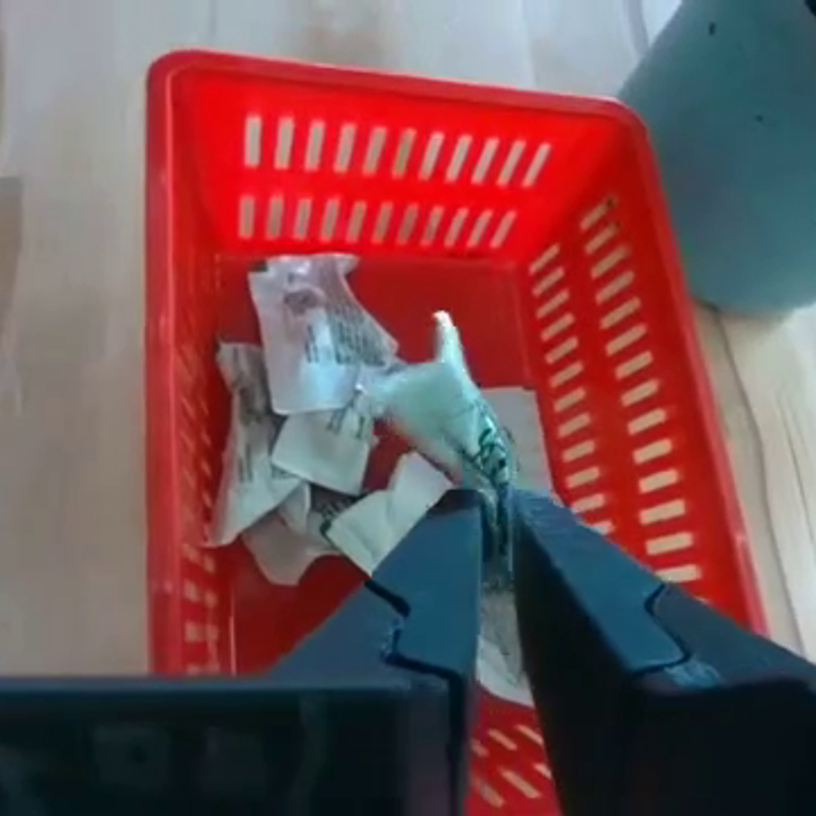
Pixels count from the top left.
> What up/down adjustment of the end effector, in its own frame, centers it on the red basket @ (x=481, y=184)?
up by 42 mm
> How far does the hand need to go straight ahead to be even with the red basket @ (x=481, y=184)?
101 mm
